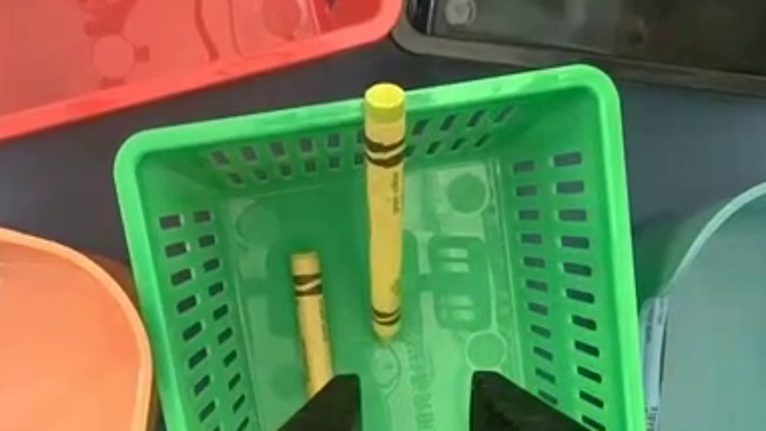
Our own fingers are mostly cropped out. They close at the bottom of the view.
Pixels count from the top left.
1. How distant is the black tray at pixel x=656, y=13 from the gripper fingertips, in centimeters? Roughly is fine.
roughly 16 cm
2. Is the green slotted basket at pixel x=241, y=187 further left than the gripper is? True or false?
True
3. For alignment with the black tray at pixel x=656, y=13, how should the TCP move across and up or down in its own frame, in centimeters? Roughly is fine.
Right: 8 cm; up: 7 cm.
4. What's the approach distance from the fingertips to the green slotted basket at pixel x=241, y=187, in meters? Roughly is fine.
Approx. 0.09 m.
